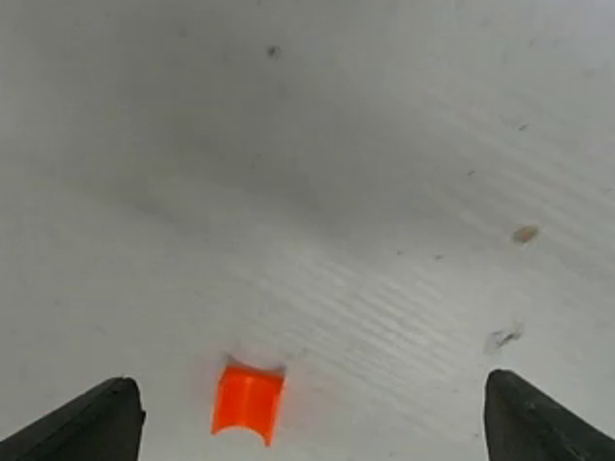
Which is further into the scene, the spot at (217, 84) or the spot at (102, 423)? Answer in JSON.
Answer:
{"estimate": "spot at (217, 84)"}
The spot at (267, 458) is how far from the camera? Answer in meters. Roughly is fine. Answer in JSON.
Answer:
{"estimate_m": 0.21}
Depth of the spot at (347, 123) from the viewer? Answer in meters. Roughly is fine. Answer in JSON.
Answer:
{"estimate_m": 0.17}
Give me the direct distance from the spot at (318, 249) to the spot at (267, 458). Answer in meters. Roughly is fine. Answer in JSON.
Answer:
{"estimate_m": 0.06}
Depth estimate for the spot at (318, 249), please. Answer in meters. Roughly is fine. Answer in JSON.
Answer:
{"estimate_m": 0.19}
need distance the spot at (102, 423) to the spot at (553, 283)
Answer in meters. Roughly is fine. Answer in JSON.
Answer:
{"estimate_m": 0.11}
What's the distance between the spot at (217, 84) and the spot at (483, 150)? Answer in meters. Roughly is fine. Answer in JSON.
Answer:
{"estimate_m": 0.06}
